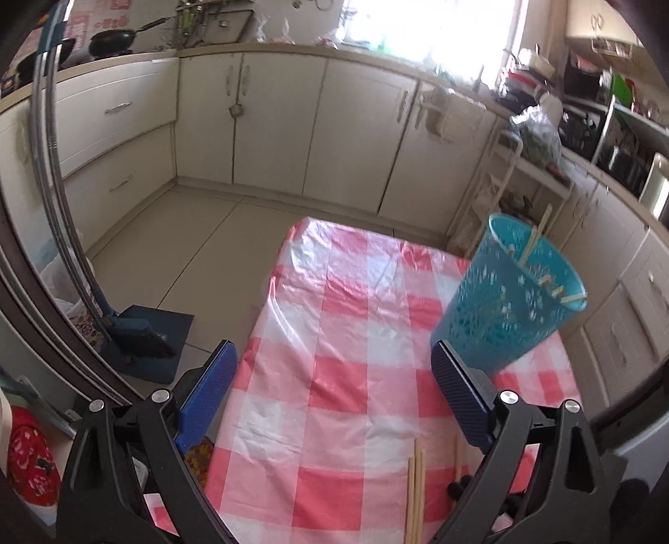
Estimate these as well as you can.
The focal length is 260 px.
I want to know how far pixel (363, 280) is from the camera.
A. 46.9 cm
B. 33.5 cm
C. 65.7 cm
B.
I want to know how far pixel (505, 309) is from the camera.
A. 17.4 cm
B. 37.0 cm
A.
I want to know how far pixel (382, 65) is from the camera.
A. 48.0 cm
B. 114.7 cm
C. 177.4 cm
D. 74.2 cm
D.
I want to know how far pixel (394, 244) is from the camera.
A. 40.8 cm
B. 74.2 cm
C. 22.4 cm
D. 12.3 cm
A.
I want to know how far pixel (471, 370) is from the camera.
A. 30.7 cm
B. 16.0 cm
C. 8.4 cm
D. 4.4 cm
C.
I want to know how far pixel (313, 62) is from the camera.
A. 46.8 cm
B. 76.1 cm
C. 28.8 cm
B.
